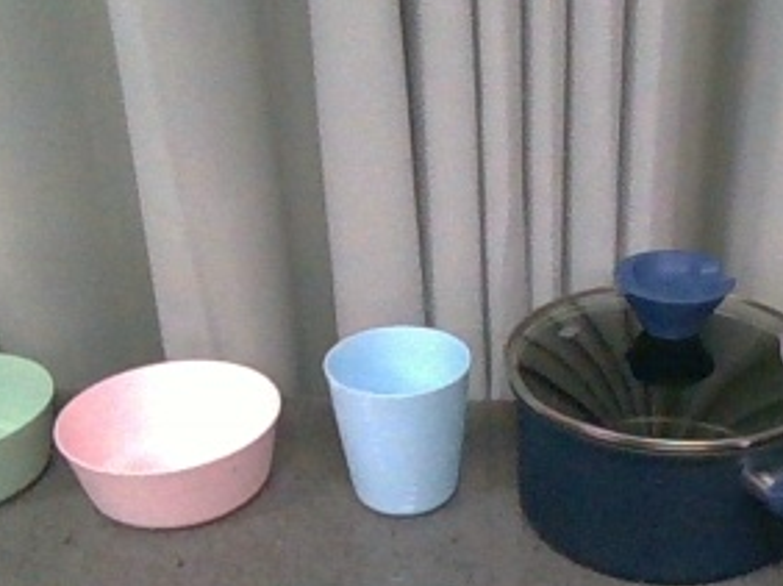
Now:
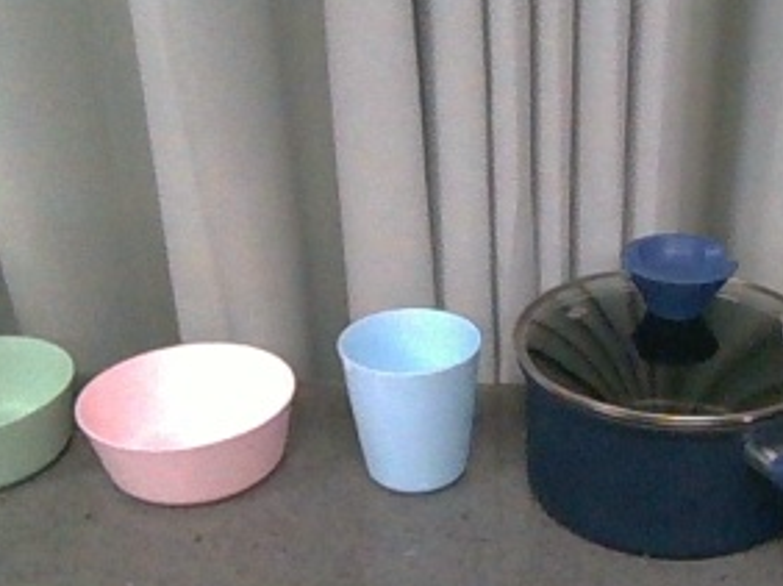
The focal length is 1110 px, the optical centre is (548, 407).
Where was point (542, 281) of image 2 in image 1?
[534, 295]
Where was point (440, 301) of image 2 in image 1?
[429, 315]
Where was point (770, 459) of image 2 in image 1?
[768, 484]
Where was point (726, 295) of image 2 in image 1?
[723, 312]
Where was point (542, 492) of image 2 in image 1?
[534, 516]
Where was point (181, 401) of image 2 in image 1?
[164, 421]
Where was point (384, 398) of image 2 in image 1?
[372, 420]
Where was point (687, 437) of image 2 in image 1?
[682, 462]
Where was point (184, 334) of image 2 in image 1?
[168, 350]
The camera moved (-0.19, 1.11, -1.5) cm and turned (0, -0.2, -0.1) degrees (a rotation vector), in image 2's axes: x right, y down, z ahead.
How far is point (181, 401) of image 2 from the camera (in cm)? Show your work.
Same point in image 1: (164, 421)
Lens distortion: small
With the camera's turn undone = (164, 421) rotated by (0, 0.2, 0.1) degrees = (168, 420)
Disparity in y = 420 − 401 = 19 px
Pixels from centre = 420 − 407 = 13 px
Depth = (focal length × move down − pixels from centre × move ahead) / disparity = (1110 × 1.11 − 13 × (-1.5)) / 19 = (1232.1 − (-19.5)) / 19 = 1251.6 / 19 = 65.9 cm
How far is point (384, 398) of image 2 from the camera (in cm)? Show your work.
Same point in image 1: (372, 420)
Lens distortion: small
With the camera's turn undone = (372, 420) rotated by (0, 0.2, 0.1) degrees = (376, 420)
Disparity in y = 420 − 398 = 22 px
Pixels from centre = 420 − 407 = 13 px
Depth = (focal length × move down − pixels from centre × move ahead) / disparity = (1110 × 1.11 − 13 × (-1.5)) / 22 = (1232.1 − (-19.5)) / 22 = 1251.6 / 22 = 56.9 cm
